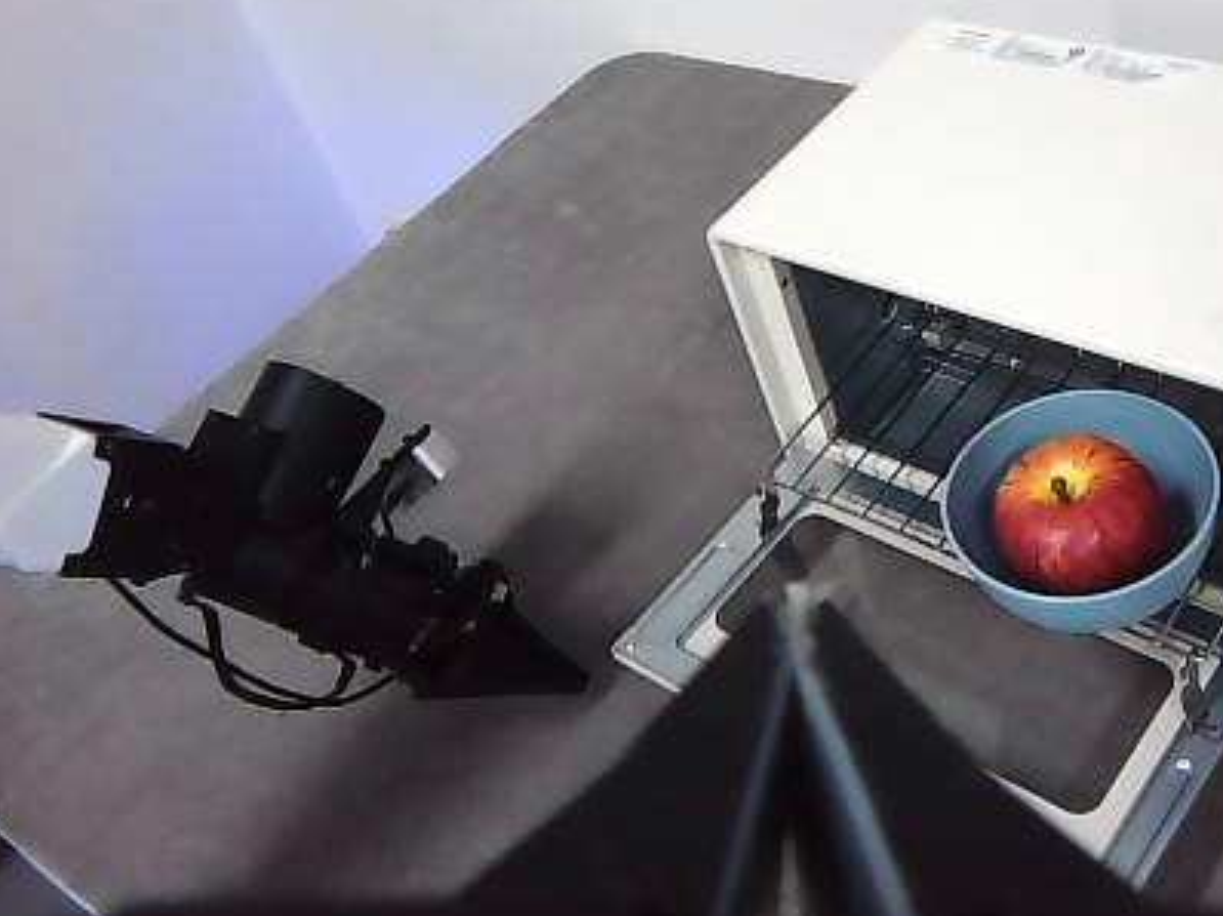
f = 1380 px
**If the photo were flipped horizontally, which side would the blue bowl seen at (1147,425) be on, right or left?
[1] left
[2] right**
1

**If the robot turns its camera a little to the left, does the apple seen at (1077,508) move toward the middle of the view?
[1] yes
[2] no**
2

